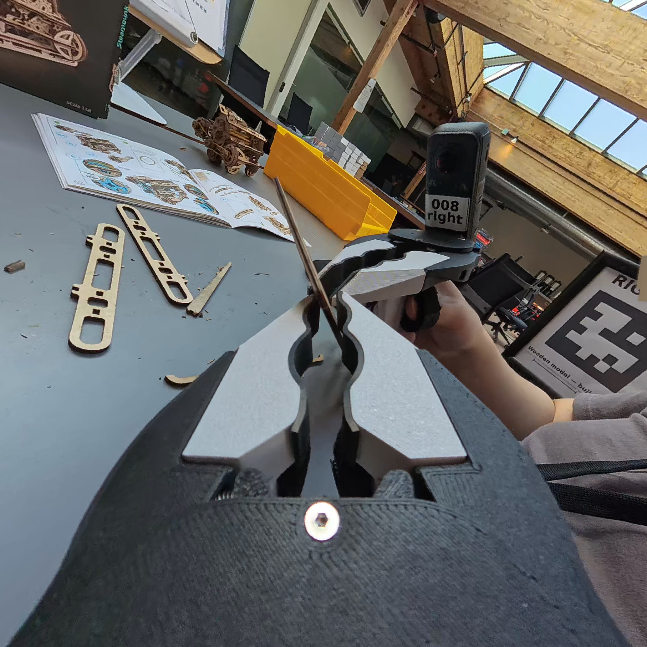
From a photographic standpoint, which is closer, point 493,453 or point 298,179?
point 493,453

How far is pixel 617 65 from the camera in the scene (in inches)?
113.70

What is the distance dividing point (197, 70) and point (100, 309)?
513.6 cm

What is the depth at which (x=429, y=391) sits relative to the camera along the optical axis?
0.08 meters

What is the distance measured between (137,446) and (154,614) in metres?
0.04

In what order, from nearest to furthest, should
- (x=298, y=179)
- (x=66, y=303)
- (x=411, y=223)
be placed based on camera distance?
(x=66, y=303)
(x=298, y=179)
(x=411, y=223)

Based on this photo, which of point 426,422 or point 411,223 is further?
point 411,223

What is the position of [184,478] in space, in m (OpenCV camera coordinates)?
(-0.029, 0.033, 0.062)

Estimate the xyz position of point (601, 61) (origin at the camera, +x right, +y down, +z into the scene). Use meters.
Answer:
(2.945, -2.776, 2.938)

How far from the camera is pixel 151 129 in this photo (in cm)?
45.6

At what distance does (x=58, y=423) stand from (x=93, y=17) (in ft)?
1.41

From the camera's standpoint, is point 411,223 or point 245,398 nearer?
point 245,398

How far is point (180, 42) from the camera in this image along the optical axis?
0.44 meters

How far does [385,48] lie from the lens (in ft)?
12.83

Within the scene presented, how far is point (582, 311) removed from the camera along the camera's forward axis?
1.987 feet

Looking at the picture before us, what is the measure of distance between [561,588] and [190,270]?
26.5 centimetres

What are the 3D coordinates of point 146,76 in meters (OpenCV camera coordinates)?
(-2.175, -3.051, 3.592)

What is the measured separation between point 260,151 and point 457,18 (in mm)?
5004

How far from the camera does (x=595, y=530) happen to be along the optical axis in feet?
0.56

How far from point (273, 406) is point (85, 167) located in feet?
1.06

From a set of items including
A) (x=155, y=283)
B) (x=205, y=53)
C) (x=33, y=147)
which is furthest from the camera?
(x=205, y=53)

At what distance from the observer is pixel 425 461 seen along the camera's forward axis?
0.207ft

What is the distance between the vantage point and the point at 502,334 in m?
4.62
